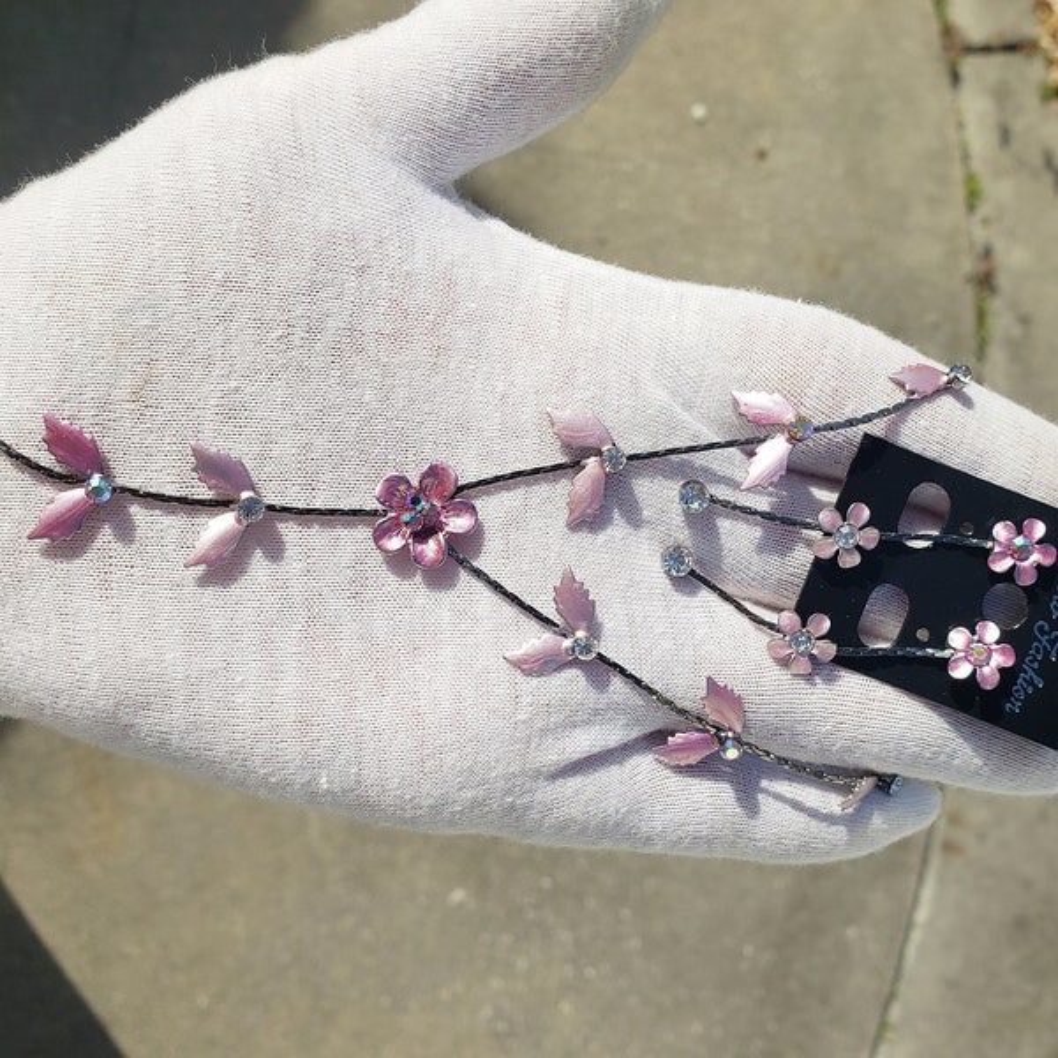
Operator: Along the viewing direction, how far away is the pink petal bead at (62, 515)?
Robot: It's 24.2 centimetres away.
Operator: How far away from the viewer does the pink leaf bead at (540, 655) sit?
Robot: It's roughly 25.9 centimetres from the lens.
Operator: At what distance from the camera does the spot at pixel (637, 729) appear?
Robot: I'd estimate 27.2 centimetres.
